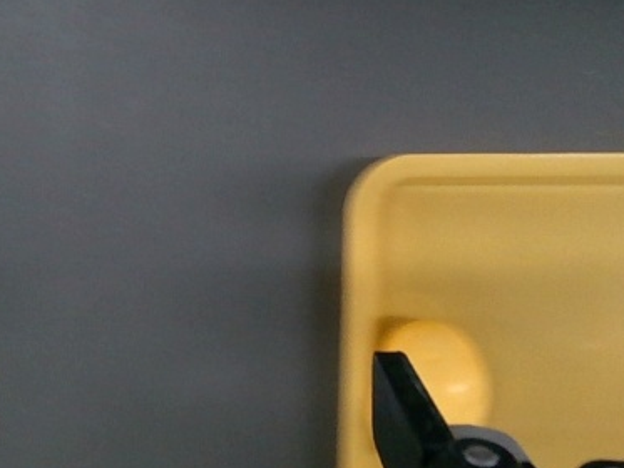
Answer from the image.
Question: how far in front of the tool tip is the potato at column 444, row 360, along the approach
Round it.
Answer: About 9 inches

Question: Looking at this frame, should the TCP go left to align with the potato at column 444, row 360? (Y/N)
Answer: N

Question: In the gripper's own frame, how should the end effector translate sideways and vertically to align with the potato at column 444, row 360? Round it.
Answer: Right by 6 inches, down by 3 inches

